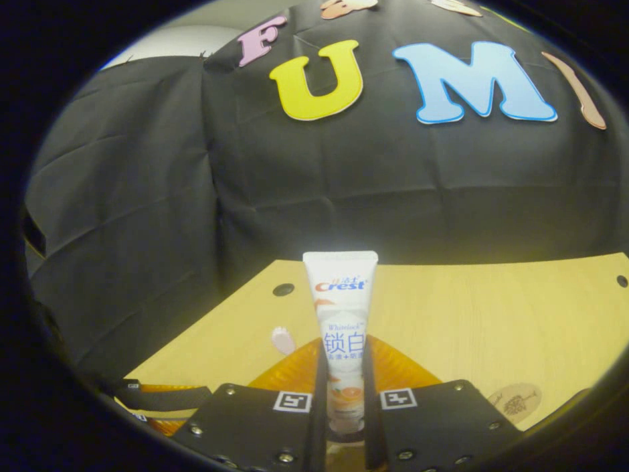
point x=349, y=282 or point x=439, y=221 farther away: point x=439, y=221
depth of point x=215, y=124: 71.9 cm
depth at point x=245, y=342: 31.0 cm
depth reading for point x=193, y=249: 77.2 cm
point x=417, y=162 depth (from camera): 41.9 cm
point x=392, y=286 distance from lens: 38.4 cm
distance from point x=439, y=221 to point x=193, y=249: 85.5 cm
